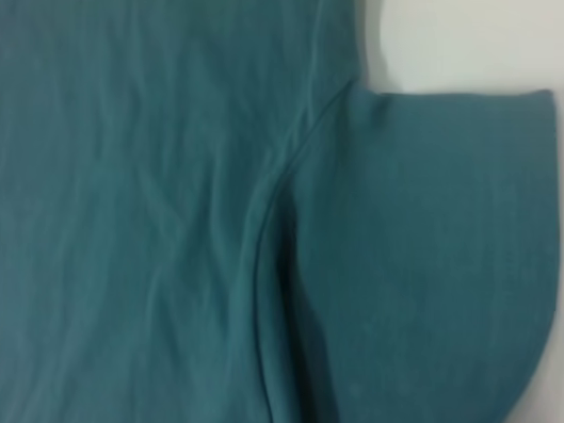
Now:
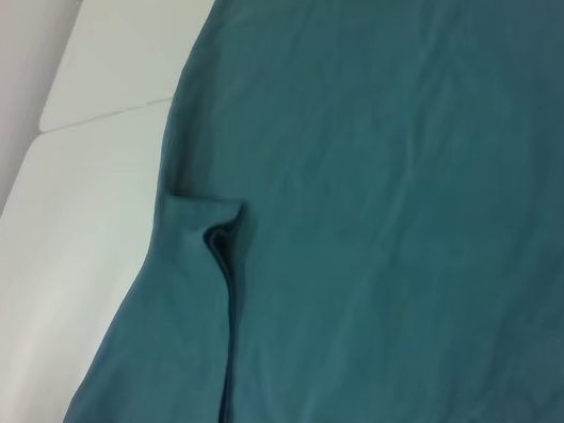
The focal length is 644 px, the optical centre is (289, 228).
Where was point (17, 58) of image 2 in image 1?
out of view
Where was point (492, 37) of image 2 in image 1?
[25, 19]
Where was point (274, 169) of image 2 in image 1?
out of view
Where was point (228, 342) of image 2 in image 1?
out of view
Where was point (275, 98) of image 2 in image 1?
out of view
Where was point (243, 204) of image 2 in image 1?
out of view
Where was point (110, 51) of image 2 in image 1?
out of view
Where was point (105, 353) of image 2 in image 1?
out of view
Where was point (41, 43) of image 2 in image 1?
out of view
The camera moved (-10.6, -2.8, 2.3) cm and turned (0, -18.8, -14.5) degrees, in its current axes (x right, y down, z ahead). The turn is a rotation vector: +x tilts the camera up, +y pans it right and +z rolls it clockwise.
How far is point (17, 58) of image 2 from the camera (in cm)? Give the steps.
Same point in image 1: out of view, so can't triangulate
Depth ≈ 83.5 cm
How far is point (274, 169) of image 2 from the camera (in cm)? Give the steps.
Same point in image 1: out of view, so can't triangulate
Depth ≈ 46.6 cm
